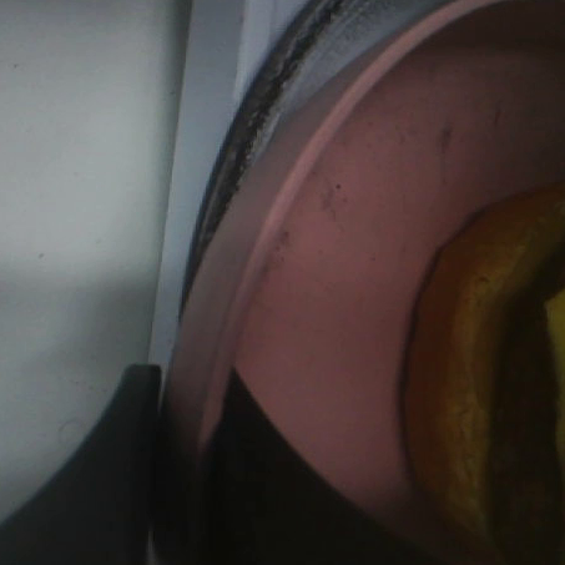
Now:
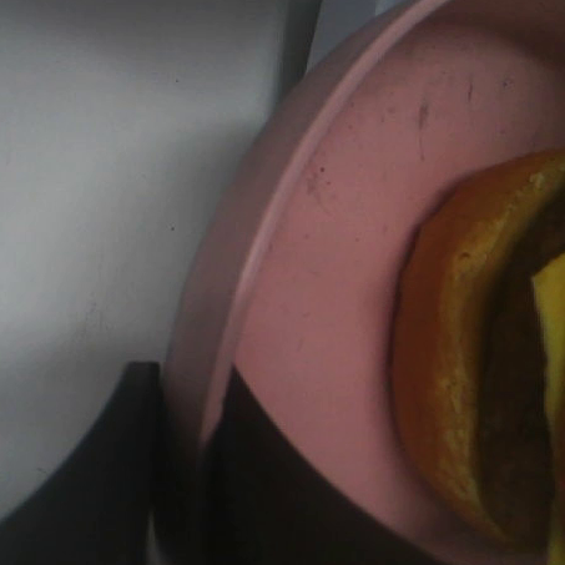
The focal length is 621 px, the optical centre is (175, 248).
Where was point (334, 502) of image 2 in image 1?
on the gripper
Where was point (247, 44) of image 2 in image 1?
[128, 33]
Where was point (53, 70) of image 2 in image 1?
out of view
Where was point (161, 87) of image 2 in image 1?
[5, 109]
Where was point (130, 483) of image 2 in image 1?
on the gripper
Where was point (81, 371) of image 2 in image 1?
out of view
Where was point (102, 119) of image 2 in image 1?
out of view
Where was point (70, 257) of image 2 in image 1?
out of view
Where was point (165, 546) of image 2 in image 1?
on the gripper
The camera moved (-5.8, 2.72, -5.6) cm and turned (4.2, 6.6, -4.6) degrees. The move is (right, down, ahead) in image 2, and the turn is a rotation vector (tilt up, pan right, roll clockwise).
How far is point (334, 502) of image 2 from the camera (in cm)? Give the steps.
Same point in image 1: it moves with the camera, so can't triangulate
Estimated depth: about 7.3 cm
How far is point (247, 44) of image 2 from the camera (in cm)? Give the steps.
Same point in image 1: (128, 33)
Lens distortion: small
Corrected for the turn = (128, 33) rotated by (-4.2, -6.6, 4.6) degrees = (73, 74)
Shift in x = 73 - 247 = -174 px
Pixels from centre = 73 - 175 = -102 px
Depth = (focal length * move right - pixels from centre * move ahead) / shift = (621 * (-5.8) - (-102) * (-5.6)) / (-174) = (-3601.8 - 571.2) / (-174) = -4173 / (-174) = 24.0 cm
